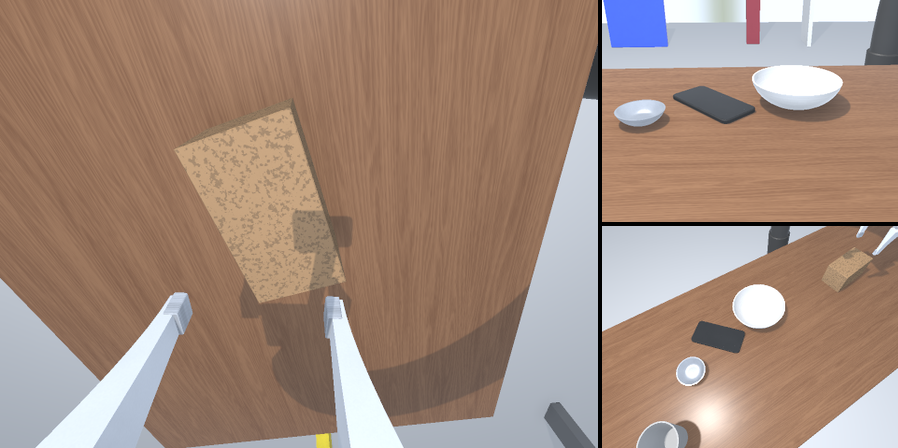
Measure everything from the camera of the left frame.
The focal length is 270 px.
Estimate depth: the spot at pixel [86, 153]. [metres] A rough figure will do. Around 0.24 metres
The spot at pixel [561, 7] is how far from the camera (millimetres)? Around 186 millimetres
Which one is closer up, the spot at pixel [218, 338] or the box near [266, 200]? The box near [266, 200]
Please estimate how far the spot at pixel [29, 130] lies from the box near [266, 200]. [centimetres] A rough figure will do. Around 22 centimetres
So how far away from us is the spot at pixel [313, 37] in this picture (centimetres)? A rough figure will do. Around 19 centimetres
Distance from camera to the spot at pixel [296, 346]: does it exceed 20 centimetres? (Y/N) Y
